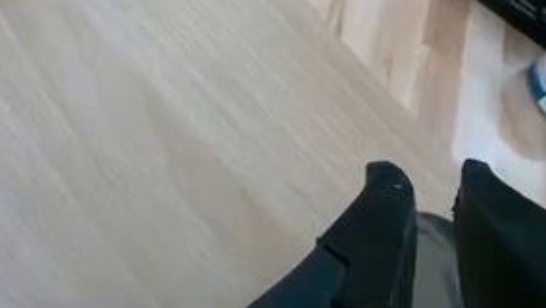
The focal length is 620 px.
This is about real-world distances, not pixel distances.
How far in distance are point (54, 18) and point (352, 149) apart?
10.1 cm

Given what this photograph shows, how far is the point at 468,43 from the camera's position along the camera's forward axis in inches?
20.83

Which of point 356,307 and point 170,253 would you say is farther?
point 170,253

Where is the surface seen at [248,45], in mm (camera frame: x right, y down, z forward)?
(-8, -37, 213)

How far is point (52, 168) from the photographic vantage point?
166 millimetres

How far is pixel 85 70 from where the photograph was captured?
181mm

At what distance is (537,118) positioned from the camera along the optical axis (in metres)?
0.527

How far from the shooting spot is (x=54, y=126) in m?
0.170

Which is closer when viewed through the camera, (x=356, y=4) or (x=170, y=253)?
(x=170, y=253)

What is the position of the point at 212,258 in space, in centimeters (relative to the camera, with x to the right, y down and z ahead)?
(-1.5, 2.8, 17.5)

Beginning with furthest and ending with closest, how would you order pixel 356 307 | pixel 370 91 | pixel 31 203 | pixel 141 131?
pixel 370 91, pixel 141 131, pixel 31 203, pixel 356 307

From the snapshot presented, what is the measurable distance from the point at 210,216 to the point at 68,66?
0.186 ft

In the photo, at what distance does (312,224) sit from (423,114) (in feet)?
0.949

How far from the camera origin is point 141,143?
0.179 m

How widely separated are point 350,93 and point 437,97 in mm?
271

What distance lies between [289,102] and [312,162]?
2.2 centimetres

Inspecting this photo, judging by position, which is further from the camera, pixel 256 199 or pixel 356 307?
pixel 256 199

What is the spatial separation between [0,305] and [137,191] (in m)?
0.041

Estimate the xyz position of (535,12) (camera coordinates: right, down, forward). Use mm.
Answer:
(258, -138, 572)

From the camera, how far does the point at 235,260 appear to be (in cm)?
17.8

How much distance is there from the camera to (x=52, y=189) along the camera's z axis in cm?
16.3

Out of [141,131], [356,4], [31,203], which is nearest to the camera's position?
[31,203]

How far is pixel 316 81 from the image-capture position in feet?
0.725
